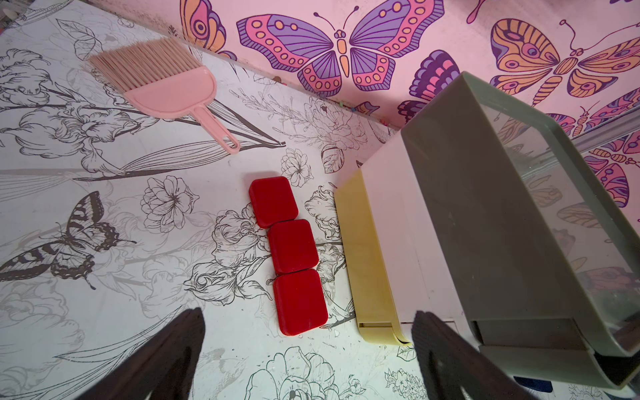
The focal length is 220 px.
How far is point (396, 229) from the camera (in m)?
0.235
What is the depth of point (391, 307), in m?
0.233
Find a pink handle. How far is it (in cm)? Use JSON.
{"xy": [201, 113], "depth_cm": 31.1}
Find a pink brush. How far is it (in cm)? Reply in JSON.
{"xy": [163, 81], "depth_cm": 30.1}
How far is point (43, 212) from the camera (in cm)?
20.5
